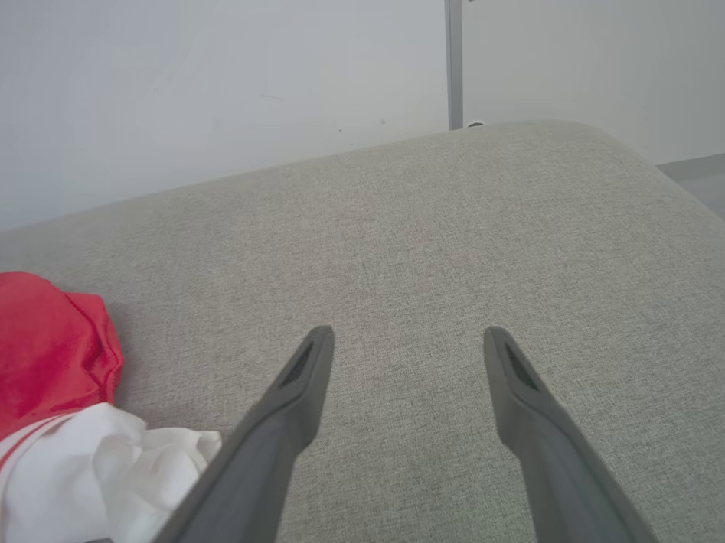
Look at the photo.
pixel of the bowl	not found
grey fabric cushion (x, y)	(451, 250)
